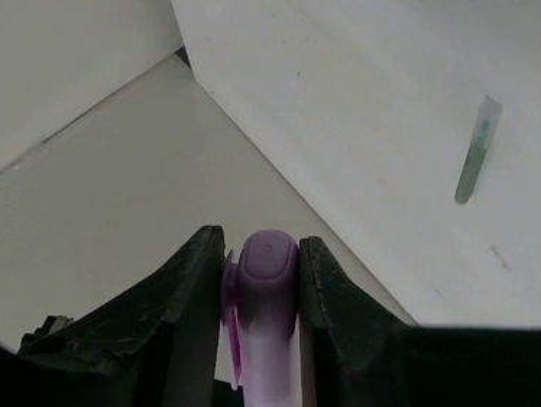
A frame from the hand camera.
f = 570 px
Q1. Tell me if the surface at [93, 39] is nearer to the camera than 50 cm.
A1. no

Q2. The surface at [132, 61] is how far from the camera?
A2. approximately 91.5 cm

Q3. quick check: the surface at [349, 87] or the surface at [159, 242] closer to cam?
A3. the surface at [349, 87]

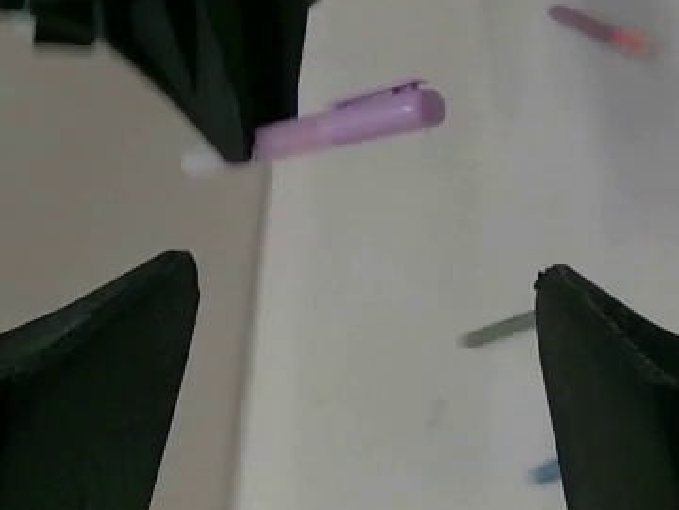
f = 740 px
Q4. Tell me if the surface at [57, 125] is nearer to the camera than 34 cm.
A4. no

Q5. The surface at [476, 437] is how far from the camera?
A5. approximately 54.4 cm

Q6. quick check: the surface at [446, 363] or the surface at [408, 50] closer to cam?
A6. the surface at [446, 363]

